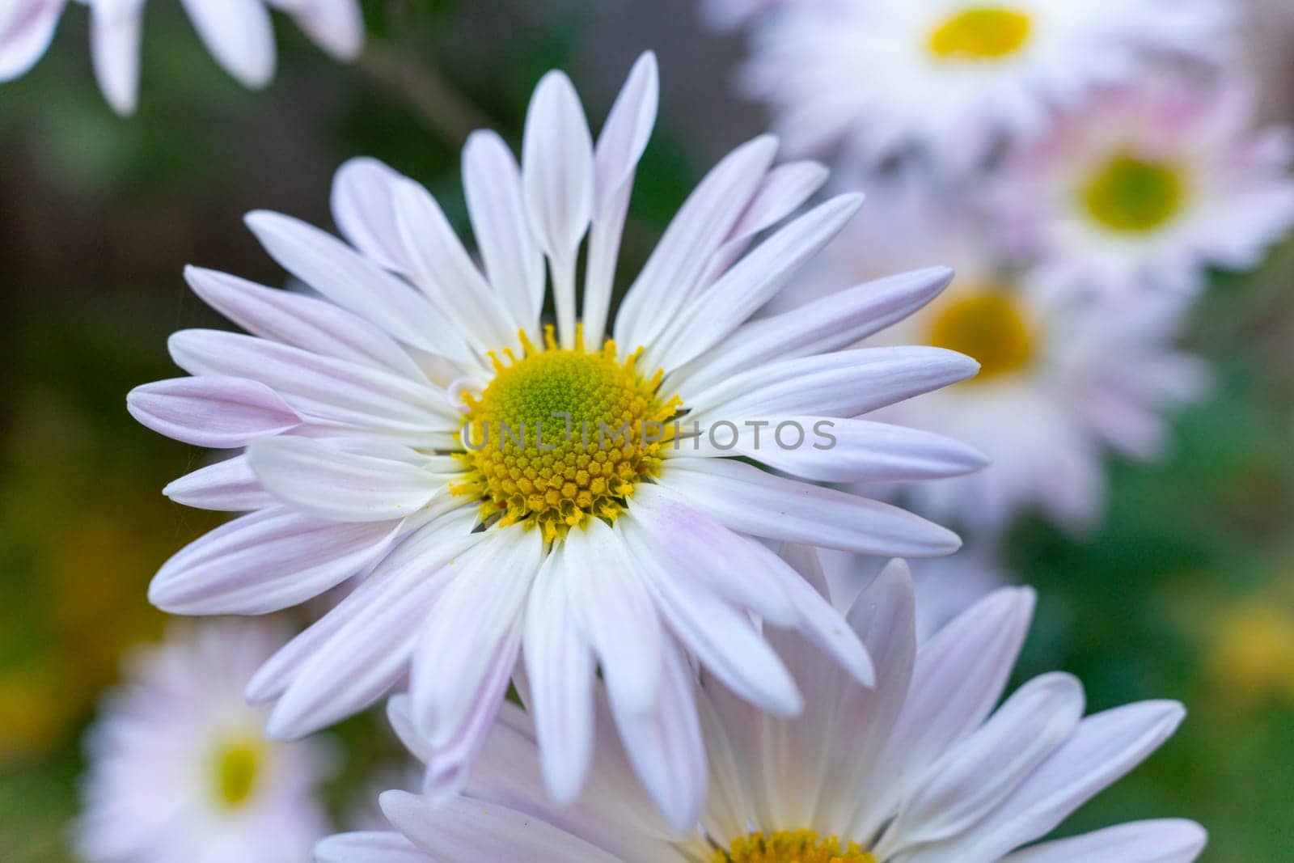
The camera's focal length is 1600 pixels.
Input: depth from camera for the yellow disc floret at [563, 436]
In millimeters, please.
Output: 117 mm
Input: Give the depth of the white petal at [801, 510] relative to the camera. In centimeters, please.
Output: 10.2 cm
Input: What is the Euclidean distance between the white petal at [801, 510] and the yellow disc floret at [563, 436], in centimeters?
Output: 2.2 cm
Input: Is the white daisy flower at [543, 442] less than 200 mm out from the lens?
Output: yes
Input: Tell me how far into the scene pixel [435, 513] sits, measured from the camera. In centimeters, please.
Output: 11.5 cm
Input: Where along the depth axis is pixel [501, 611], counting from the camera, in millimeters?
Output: 105 mm
